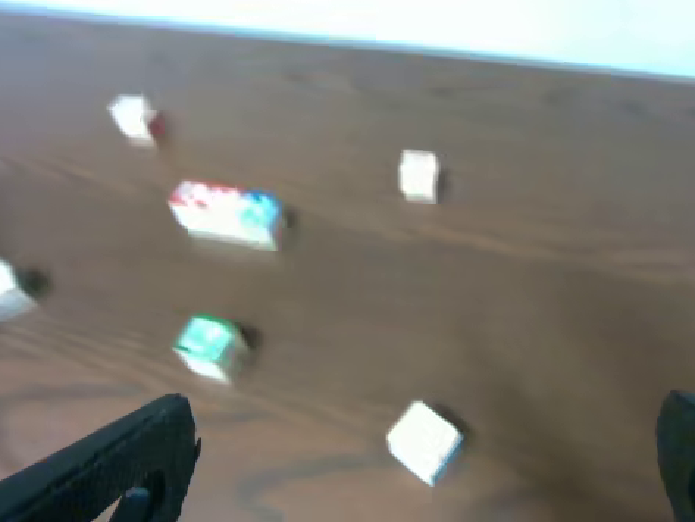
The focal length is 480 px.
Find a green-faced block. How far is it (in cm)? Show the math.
Location: (209, 346)
Edge pixels: (182, 331), (241, 361)
Apparent size = √((241 − 182)² + (361 − 331)²) = 66 px
Real size ≈ 4.5 cm
Depth = focal length × real size ÷ apparent size = 480 × 4.5 ÷ 66 = 32.7 cm
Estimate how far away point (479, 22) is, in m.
0.618
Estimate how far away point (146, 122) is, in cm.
50.6
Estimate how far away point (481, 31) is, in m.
0.625
